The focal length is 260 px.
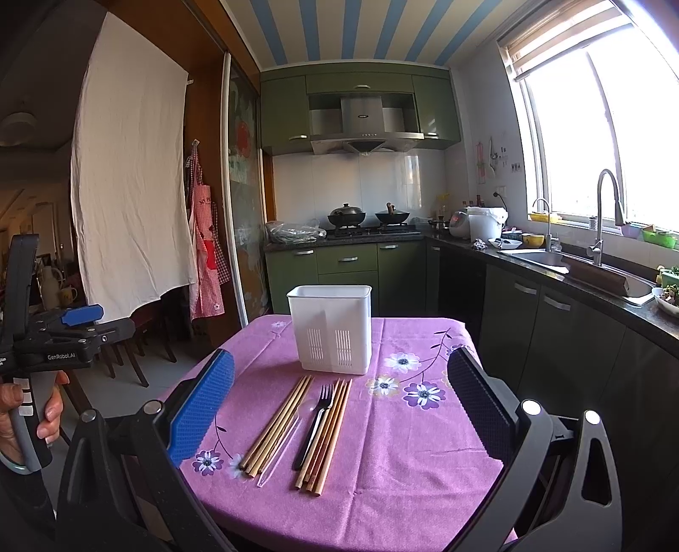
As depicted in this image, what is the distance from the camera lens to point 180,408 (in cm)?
6.6

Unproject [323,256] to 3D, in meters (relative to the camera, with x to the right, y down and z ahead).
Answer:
(-0.109, -0.188, 2.036)

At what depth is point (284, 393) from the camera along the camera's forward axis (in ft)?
1.411

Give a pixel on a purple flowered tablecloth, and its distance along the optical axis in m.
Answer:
(403,445), 0.296 m

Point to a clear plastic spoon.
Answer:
(292, 429)

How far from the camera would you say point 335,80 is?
1.787 meters

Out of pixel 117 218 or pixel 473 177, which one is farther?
pixel 473 177

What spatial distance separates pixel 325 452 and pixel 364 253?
5.921 feet

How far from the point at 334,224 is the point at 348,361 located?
1872mm

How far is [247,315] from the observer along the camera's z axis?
5.282 ft

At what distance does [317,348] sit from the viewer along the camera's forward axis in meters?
0.476

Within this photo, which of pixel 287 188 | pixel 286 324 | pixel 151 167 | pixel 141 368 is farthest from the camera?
pixel 287 188

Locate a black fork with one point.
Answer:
[315, 420]

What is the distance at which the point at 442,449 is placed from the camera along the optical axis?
0.276 metres

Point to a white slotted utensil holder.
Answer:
(332, 329)

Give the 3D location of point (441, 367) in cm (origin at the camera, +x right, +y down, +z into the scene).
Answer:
(20.4, 16.9, 46.3)

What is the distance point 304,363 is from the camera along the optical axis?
498mm

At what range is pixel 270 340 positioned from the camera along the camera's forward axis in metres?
0.641

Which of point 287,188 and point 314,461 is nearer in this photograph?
point 314,461

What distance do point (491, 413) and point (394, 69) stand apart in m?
2.606

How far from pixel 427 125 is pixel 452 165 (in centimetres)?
49.8
